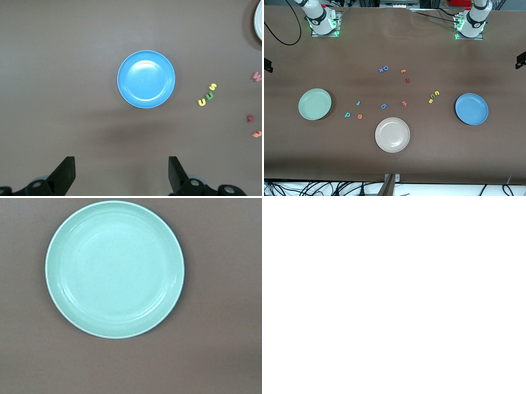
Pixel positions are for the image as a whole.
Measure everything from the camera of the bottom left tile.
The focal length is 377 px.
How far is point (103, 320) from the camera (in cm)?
56.7
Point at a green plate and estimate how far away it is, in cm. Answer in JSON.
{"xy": [114, 268], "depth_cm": 55.9}
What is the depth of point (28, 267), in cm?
56.0
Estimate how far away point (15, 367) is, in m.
0.590
